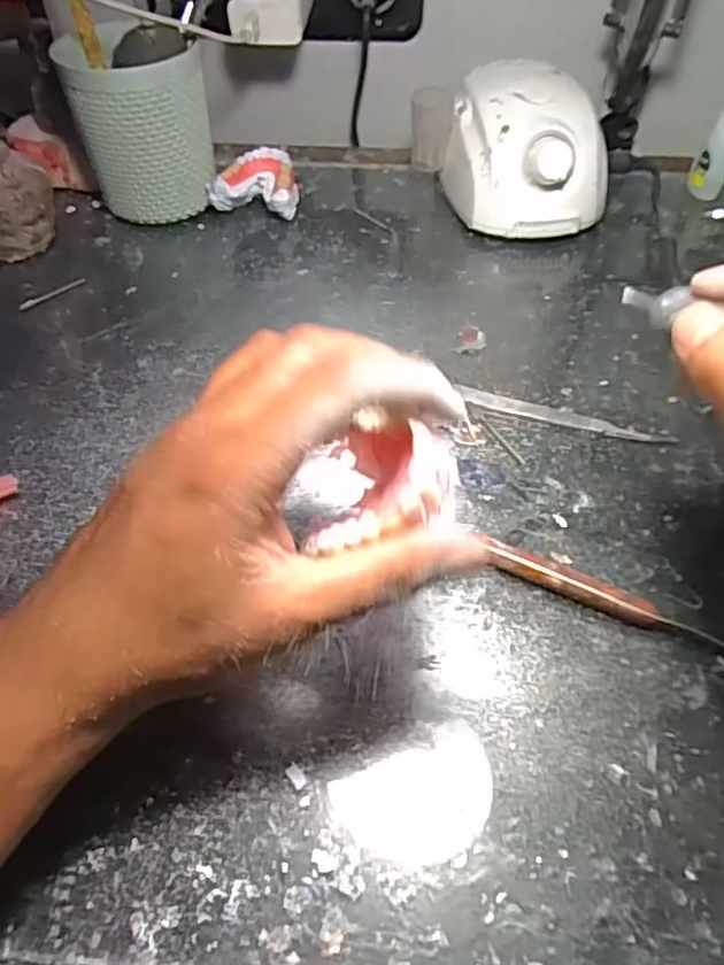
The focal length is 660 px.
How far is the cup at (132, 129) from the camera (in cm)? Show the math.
Opposite edges: (56, 39), (202, 211)
Actual size ≈ 16.7 cm
Size in the image = √((202 − 56)² + (211 − 39)²) = 226 px
Depth = focal length × actual size ÷ size in the image = 660 × 16.7 ÷ 226 = 48.8 cm
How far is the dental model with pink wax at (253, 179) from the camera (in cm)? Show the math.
Opposite edges: (208, 189), (299, 189)
Actual size ≈ 7.1 cm
Size in the image = 299 − 208 = 91 px
Depth = focal length × actual size ÷ size in the image = 660 × 7.1 ÷ 91 = 51.5 cm
